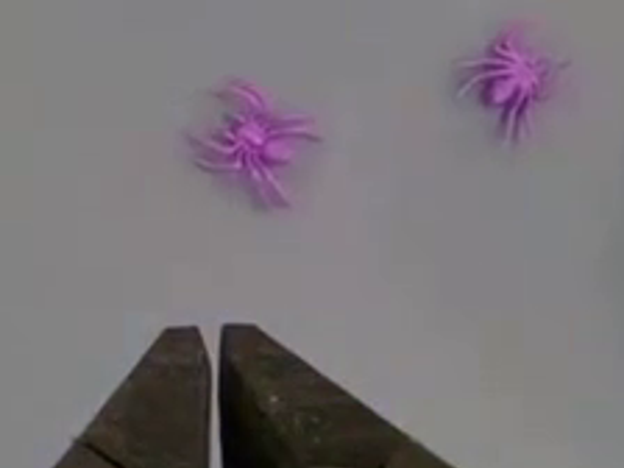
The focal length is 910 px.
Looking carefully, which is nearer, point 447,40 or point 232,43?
point 232,43

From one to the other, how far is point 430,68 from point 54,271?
0.367 feet

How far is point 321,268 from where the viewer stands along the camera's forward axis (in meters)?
0.232

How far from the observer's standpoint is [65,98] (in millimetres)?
208

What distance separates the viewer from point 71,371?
0.671ft

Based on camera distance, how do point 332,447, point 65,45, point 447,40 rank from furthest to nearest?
point 447,40
point 65,45
point 332,447

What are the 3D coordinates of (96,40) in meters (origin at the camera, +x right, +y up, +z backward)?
(-0.052, 0.047, -0.212)

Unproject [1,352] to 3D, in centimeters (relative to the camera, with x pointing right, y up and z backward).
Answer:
(-7.1, -2.7, -19.8)

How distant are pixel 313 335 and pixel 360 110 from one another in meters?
0.059

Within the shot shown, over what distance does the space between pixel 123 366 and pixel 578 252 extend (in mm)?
127

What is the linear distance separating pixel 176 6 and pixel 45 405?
0.333ft

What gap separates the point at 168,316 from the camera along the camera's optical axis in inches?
8.47

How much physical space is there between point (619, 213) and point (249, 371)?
0.648 ft

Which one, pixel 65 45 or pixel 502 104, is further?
pixel 502 104

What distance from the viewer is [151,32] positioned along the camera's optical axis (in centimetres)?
21.8

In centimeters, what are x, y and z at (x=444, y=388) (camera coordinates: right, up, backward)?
(3.2, -3.9, -24.3)

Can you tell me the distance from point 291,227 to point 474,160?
5.5 cm

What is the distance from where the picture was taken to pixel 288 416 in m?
0.081

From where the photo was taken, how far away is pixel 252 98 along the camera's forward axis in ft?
0.742

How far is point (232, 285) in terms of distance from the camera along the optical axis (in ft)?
0.728

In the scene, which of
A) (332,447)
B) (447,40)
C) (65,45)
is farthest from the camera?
(447,40)

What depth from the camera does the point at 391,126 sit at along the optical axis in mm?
242

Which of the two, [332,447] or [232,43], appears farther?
[232,43]
